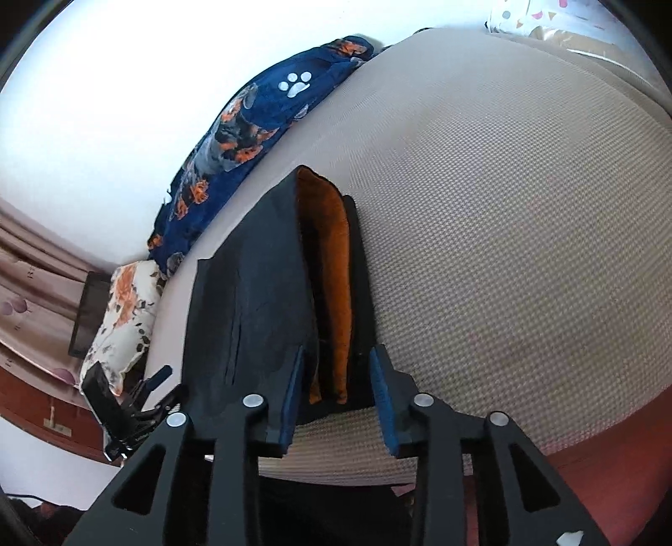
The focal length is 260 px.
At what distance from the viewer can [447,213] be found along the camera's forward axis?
149 millimetres

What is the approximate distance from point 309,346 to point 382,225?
0.349 ft

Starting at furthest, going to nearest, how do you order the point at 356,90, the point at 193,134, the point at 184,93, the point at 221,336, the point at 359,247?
the point at 193,134
the point at 184,93
the point at 356,90
the point at 221,336
the point at 359,247

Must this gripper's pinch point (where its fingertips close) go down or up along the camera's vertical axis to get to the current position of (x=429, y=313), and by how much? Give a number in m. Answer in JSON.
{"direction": "up", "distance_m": 0.021}

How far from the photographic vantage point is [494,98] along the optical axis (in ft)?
0.487

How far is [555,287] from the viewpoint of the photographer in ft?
0.291

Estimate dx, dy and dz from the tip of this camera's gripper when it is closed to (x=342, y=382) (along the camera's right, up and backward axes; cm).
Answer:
(0.3, -1.5, -0.1)

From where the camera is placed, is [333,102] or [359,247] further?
[333,102]

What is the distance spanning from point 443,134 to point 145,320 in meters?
1.007

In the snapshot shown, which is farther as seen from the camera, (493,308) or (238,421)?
(493,308)

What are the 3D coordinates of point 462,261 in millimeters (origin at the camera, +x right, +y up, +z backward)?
(71, 13, -131)

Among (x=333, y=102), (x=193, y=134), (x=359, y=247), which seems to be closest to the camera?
(x=359, y=247)

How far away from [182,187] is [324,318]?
2.176ft

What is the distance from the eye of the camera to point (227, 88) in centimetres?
47.9

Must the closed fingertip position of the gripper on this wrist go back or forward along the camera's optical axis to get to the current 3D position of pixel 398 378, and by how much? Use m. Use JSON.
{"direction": "back", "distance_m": 0.038}

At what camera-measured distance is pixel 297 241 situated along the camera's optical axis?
155 mm

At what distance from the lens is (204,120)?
0.542 metres

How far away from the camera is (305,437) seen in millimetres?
158

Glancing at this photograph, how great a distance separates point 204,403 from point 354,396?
0.185 m

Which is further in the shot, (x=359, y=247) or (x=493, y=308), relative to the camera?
(x=359, y=247)

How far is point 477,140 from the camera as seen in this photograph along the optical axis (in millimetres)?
150

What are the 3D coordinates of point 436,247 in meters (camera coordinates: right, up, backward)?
(0.062, 0.023, -0.147)

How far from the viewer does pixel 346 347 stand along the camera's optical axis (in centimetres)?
14.3

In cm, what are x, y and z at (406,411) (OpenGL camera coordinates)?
(2.3, -4.1, -7.5)

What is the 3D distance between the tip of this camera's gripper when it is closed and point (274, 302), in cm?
5.6

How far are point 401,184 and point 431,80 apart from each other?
176 millimetres

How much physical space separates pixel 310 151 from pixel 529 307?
35.1cm
